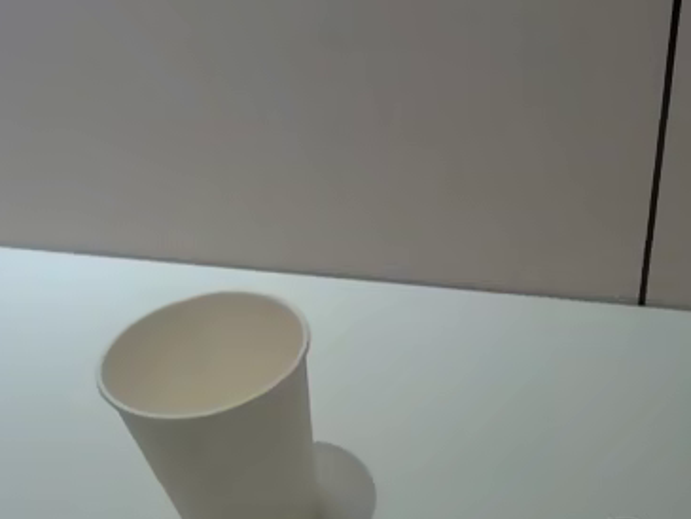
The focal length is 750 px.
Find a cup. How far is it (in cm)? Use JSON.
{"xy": [203, 379], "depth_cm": 35.8}
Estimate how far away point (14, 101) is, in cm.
53.5
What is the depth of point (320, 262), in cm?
56.0
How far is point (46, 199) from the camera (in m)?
0.586
